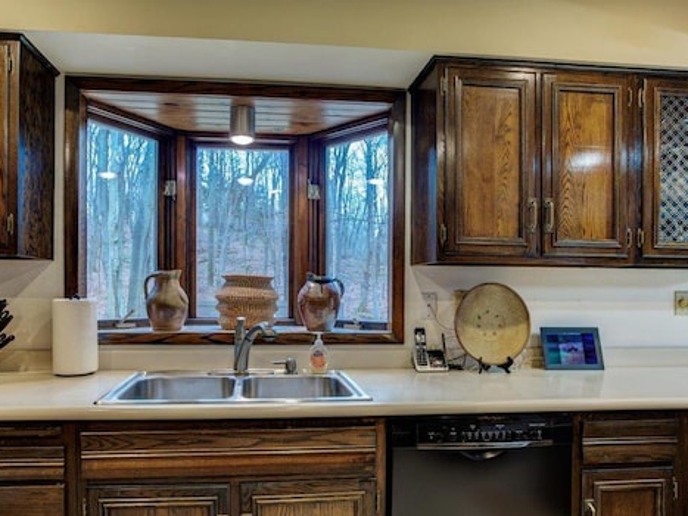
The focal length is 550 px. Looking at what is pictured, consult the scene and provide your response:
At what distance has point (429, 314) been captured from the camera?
2396 mm

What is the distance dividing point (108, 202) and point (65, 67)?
589 millimetres

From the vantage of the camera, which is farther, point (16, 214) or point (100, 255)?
point (100, 255)

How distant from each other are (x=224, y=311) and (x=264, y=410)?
2.56ft

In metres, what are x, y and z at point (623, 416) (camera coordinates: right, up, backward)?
(0.91, -0.51, -1.88)

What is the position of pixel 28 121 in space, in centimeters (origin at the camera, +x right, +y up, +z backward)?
(-112, 48, -189)

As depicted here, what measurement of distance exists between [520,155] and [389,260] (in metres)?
0.68

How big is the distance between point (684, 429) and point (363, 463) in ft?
3.53

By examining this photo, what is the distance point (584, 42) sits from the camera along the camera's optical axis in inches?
83.6

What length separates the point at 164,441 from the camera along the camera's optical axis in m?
1.64

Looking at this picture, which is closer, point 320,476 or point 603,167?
point 320,476

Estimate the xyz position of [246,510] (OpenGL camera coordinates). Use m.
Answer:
(-0.30, -0.77, -1.68)

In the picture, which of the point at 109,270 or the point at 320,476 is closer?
the point at 320,476

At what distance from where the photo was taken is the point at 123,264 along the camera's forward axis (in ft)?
7.96

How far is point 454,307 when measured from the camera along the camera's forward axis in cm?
241

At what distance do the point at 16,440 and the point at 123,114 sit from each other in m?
1.40

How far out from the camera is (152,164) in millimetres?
2514

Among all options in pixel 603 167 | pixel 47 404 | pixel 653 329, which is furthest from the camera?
pixel 653 329

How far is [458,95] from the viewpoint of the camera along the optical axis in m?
2.06

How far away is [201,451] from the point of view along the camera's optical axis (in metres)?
1.66

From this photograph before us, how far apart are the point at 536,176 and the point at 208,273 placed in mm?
1473

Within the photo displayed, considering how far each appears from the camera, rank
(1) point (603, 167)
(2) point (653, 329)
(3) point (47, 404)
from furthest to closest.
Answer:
1. (2) point (653, 329)
2. (1) point (603, 167)
3. (3) point (47, 404)

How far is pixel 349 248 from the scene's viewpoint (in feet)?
8.50
